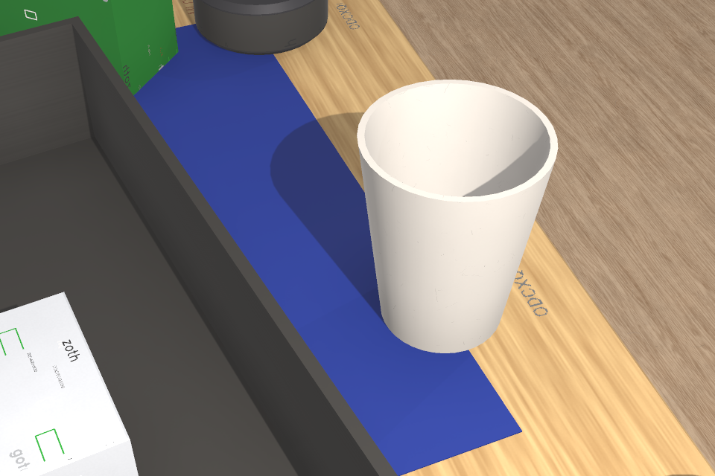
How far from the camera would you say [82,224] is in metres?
0.523

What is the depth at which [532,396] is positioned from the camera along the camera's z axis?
451mm

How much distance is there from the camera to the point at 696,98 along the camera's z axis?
1881mm

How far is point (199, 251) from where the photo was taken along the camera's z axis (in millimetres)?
446

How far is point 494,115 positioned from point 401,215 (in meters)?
0.074

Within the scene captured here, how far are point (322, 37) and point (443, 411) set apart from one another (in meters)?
0.302

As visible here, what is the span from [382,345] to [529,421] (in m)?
0.074

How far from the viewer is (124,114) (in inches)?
19.23

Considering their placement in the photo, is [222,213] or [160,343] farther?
[222,213]

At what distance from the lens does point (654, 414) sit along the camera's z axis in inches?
17.51

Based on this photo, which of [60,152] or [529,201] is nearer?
[529,201]

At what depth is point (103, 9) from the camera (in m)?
0.567

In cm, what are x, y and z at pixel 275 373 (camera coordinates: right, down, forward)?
(-3.2, 5.3, 40.2)

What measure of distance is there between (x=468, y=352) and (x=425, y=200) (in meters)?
0.103

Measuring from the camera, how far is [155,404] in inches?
17.38

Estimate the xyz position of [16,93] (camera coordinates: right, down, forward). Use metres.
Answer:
(-0.176, -0.075, 0.536)

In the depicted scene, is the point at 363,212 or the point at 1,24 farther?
the point at 1,24
